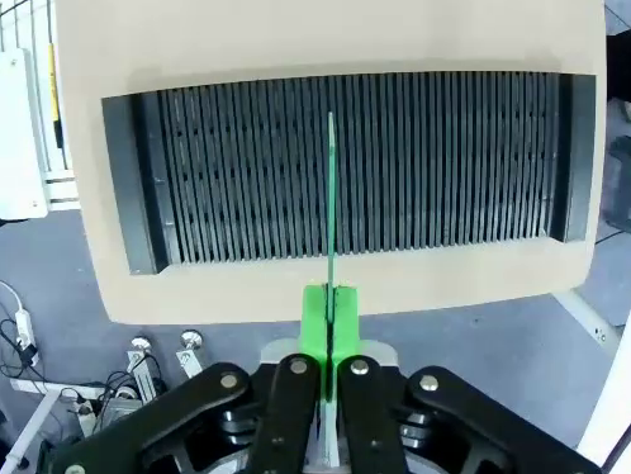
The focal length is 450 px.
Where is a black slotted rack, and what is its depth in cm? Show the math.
Pixel: (463, 166)
Opposite edges: (347, 74), (360, 254)
Span in the image = √((360 - 347)² + (254 - 74)²) = 180 px
Physical span ≈ 17.7 cm
Depth = focal length × physical span / span in the image = 450 × 17.7 / 180 = 44.2 cm
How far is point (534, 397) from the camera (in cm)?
161.4
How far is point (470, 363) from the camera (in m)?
1.54
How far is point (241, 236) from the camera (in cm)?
44.8
